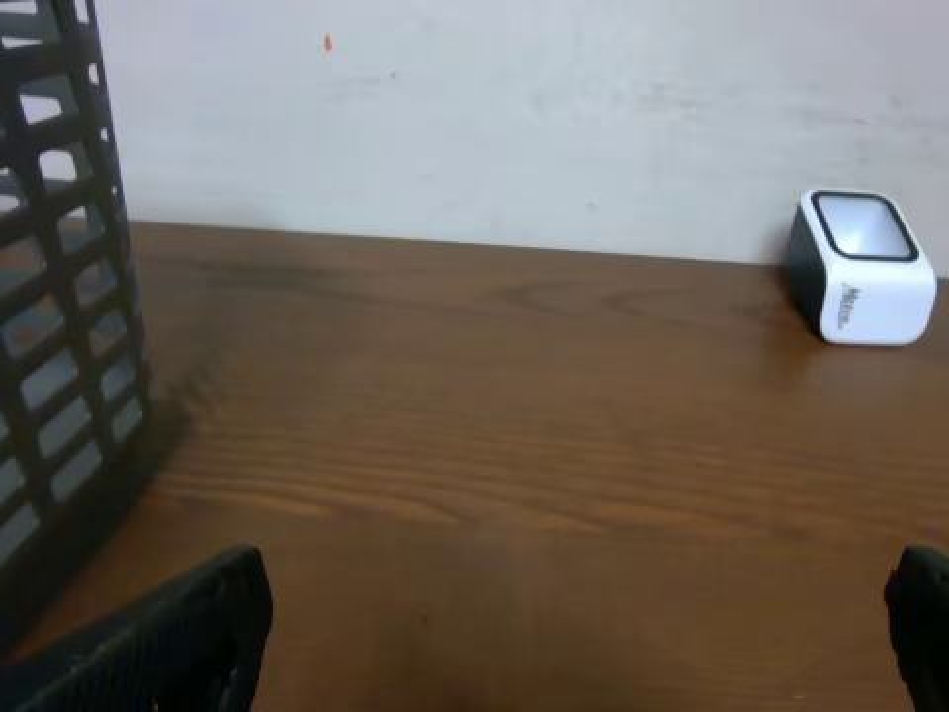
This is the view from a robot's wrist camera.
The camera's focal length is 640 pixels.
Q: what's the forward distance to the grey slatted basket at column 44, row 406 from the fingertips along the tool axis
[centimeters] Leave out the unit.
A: 13.3
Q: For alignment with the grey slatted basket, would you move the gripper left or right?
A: left
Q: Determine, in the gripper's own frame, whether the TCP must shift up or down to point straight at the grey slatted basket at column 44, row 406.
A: down
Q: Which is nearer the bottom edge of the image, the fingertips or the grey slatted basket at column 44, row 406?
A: the fingertips
